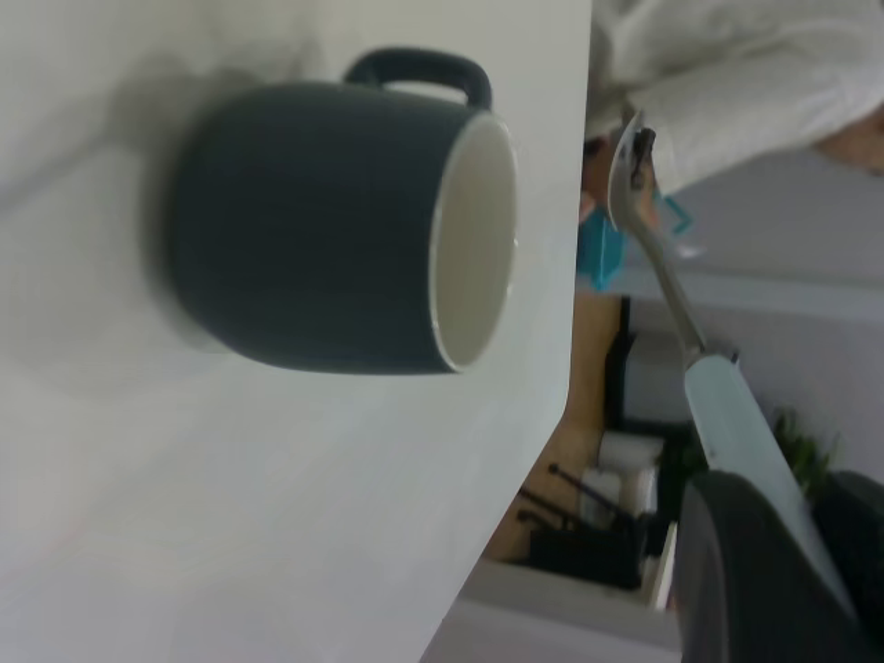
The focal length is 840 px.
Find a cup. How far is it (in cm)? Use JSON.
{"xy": [332, 228], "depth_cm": 23.8}
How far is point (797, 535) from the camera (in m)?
0.11
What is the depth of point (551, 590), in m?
2.21
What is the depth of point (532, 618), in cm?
202.4
